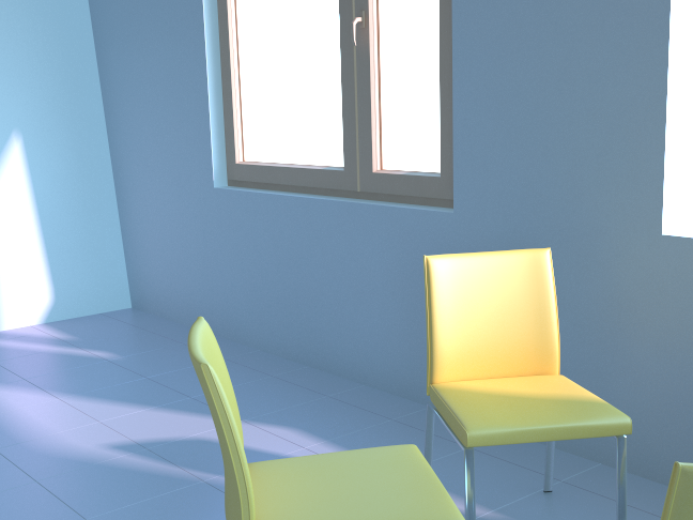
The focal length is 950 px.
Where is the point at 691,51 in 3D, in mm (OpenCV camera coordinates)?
(915, -553, 2629)

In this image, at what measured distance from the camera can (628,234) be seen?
2727 millimetres

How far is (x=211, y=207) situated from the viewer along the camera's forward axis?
4.36m

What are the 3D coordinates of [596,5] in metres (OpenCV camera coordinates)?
(0.69, -0.70, 2.70)

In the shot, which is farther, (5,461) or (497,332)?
(5,461)

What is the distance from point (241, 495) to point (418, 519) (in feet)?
1.07

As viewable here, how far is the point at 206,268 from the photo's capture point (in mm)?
4471

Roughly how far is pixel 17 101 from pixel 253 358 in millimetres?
1890

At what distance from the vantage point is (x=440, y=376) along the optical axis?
2.52m

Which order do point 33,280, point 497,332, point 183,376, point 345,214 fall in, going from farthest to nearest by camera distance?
point 33,280 > point 183,376 > point 345,214 > point 497,332

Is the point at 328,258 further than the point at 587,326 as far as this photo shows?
Yes

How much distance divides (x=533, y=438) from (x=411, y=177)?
144 centimetres

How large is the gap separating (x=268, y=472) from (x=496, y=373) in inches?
33.1

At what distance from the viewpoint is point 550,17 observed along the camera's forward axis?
2821 millimetres

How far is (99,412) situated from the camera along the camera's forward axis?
11.3 ft

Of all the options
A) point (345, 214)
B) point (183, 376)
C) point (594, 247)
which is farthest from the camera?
point (183, 376)

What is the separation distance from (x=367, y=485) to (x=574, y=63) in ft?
4.86

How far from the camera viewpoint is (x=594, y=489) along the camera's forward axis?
273cm

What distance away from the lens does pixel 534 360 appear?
2562mm

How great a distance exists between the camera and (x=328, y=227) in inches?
147

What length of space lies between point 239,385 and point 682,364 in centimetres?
173

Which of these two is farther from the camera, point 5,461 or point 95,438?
point 95,438

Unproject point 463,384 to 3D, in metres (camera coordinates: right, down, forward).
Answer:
(0.30, 0.32, 2.49)
